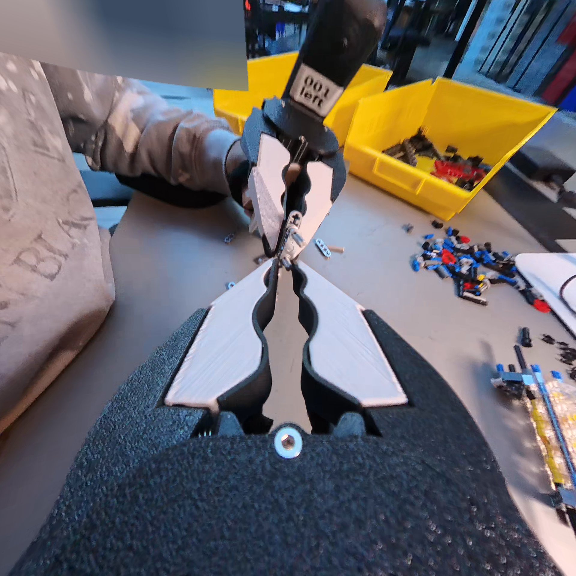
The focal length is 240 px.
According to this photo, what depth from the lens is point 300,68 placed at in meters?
0.19

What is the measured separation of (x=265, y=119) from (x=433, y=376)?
0.21 m

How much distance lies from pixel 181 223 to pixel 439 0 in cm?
409.0

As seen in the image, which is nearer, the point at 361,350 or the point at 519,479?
the point at 361,350

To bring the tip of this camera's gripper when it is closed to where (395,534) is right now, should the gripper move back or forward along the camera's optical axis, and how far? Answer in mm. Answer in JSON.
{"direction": "back", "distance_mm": 113}

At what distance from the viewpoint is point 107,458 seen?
5.3 cm

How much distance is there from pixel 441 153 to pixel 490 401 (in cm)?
48.3

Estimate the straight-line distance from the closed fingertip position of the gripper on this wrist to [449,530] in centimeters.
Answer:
12.8

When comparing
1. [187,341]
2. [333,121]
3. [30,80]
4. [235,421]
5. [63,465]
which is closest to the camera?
[235,421]

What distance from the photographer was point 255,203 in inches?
6.52

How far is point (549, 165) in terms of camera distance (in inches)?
17.94

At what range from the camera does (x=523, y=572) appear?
0.04 m

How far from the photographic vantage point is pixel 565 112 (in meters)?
3.33

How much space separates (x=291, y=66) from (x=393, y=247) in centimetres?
49.6

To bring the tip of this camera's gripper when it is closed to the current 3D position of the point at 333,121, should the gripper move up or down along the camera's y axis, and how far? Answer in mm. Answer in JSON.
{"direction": "up", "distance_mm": 267}

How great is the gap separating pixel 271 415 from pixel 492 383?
19.1 cm

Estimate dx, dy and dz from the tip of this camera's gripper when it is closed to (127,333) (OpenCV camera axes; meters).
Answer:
(-0.146, 0.056, 0.067)

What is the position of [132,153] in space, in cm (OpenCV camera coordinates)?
(-20.4, -17.6, 31.7)

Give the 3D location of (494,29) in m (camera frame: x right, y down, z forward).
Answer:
(3.374, -4.223, 3.953)

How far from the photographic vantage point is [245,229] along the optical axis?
0.32m

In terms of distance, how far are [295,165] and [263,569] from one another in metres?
0.24

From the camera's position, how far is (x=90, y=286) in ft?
0.69

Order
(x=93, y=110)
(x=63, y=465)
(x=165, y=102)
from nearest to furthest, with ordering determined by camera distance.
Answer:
(x=63, y=465), (x=93, y=110), (x=165, y=102)

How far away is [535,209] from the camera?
40.5 cm

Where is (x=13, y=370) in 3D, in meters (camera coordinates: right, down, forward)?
(-0.183, 0.055, 0.161)

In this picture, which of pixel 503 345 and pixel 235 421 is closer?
pixel 235 421

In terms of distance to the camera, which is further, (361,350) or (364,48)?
(364,48)
